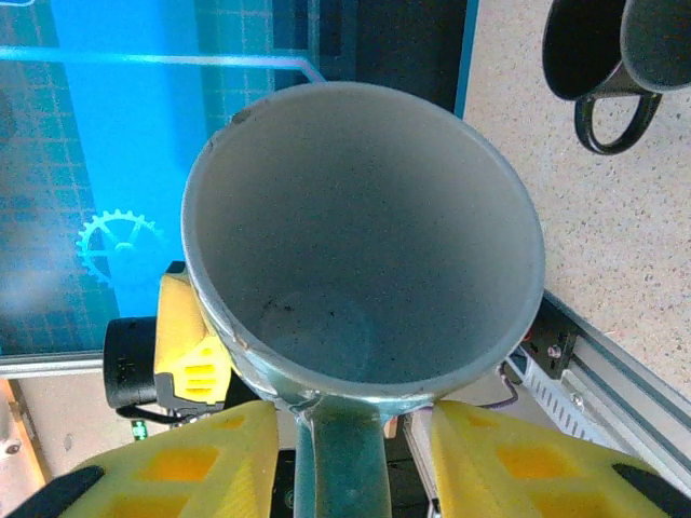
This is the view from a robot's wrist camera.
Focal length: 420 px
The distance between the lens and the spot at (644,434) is 348 millimeters.
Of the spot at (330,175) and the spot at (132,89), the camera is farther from the spot at (132,89).
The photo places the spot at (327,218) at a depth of 138 millimeters.
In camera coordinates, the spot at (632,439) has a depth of 359 millimeters.
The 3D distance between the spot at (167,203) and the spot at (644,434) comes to 695 millimeters.
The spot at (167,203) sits 703 millimeters from the camera.
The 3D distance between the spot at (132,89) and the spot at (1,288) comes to 413 millimeters.
